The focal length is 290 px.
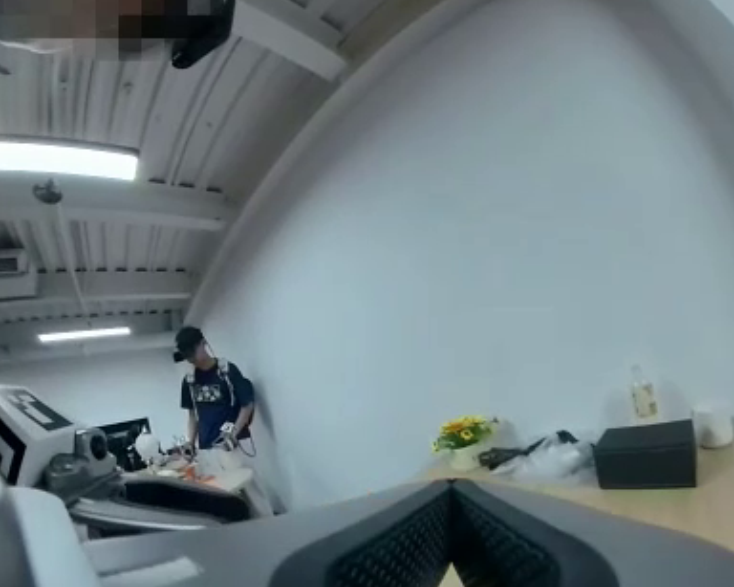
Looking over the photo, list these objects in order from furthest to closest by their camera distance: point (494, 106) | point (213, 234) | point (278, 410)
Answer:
point (213, 234), point (278, 410), point (494, 106)

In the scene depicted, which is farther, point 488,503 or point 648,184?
point 648,184

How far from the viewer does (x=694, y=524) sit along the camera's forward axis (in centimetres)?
15.5

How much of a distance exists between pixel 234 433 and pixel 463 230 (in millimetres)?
1975

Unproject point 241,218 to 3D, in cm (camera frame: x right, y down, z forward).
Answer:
(-101.5, -60.2, 238.9)

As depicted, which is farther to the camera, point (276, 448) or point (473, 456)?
point (276, 448)

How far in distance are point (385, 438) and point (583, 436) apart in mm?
882

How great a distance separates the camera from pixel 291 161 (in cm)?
192.0

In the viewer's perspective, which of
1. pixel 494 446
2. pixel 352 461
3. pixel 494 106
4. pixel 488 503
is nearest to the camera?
pixel 488 503

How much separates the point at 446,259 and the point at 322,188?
0.959 metres

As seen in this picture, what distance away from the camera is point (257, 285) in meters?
2.300

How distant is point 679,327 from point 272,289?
2.194 meters

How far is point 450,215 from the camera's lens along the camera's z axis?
1049mm

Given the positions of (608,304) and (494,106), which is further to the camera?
(494,106)

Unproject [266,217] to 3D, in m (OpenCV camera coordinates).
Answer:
(-0.748, -0.564, 2.206)

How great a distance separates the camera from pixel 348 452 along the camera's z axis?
1447mm

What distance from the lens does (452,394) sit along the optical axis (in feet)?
3.252

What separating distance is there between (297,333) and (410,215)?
3.421ft

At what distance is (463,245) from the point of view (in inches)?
39.33

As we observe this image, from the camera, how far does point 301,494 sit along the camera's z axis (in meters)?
1.888

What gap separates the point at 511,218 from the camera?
2.850ft

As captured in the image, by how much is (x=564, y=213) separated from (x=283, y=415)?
2.081 meters

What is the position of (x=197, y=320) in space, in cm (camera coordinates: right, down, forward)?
(-229.6, 29.7, 388.4)
